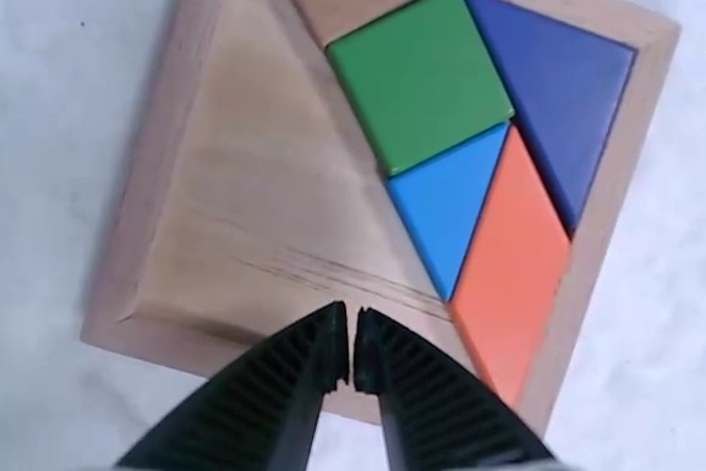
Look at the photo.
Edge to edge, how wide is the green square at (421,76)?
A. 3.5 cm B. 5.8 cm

A

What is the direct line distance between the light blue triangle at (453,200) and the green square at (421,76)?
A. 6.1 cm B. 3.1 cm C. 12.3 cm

B

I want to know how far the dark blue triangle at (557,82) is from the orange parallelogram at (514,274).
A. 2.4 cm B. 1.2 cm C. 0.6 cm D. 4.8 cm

D

